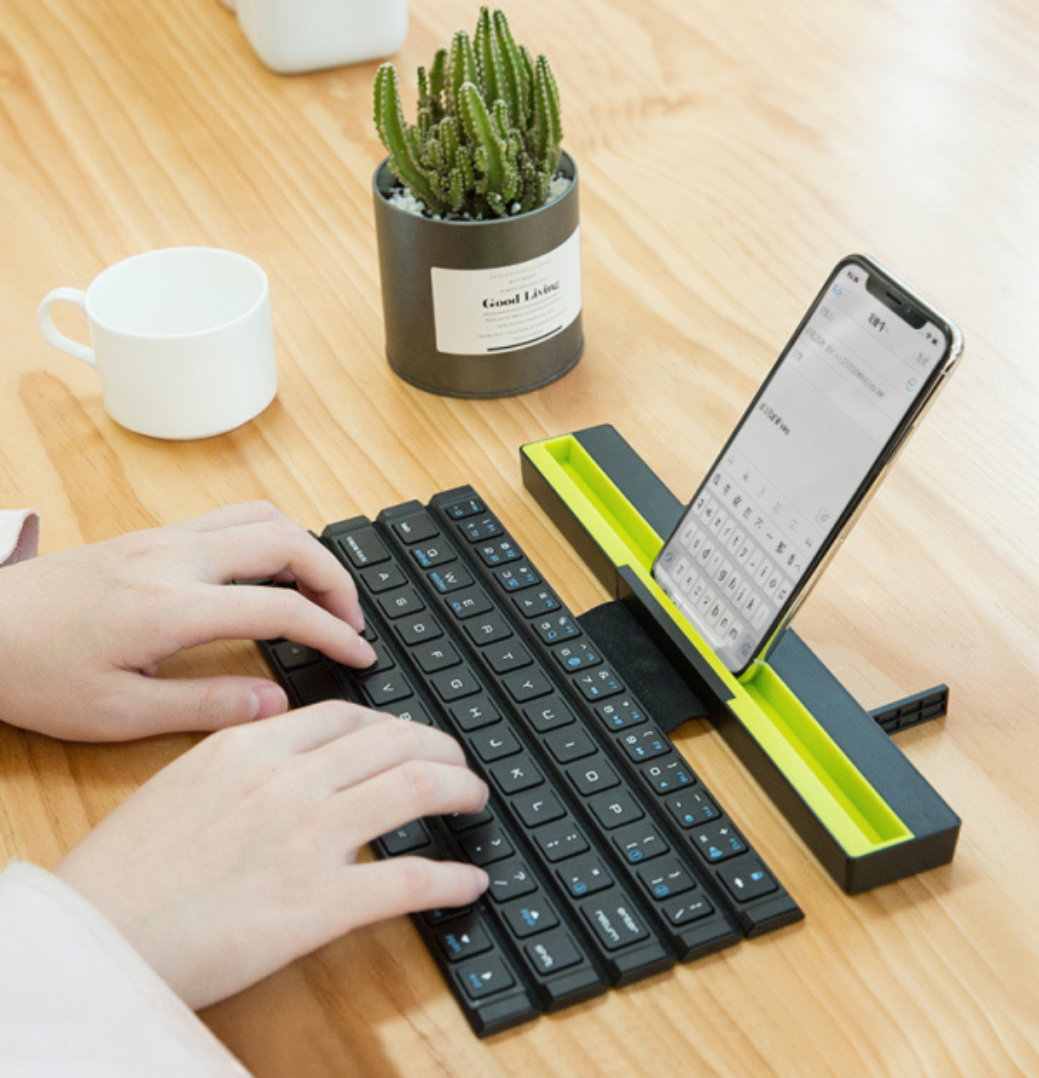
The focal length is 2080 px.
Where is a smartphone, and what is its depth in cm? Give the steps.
Location: (806, 460)
Edge pixels: (702, 633), (906, 286)
Apparent size = √((906 − 702)² + (633 − 286)²) = 403 px
Actual size ≈ 14.2 cm
Depth = focal length × actual size / apparent size = 2080 × 14.2 / 403 = 73.3 cm
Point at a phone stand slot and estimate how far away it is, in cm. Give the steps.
Location: (764, 694)
Edge pixels: (542, 444), (916, 870)
Apparent size = √((916 − 542)² + (870 − 444)²) = 567 px
Actual size ≈ 20.2 cm
Depth = focal length × actual size / apparent size = 2080 × 20.2 / 567 = 74.1 cm
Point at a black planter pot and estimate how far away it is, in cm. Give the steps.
Location: (480, 295)
Edge pixels: (381, 276), (580, 316)
Apparent size = √((580 − 381)² + (316 − 276)²) = 203 px
Actual size ≈ 8.7 cm
Depth = focal length × actual size / apparent size = 2080 × 8.7 / 203 = 89.1 cm
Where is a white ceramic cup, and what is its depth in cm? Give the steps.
Location: (177, 340)
Edge pixels: (42, 302), (276, 370)
Apparent size = √((276 − 42)² + (370 − 302)²) = 244 px
Actual size ≈ 10.5 cm
Depth = focal length × actual size / apparent size = 2080 × 10.5 / 244 = 89.5 cm
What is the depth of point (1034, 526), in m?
0.840
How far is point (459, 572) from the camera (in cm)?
80.6
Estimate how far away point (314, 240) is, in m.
1.037
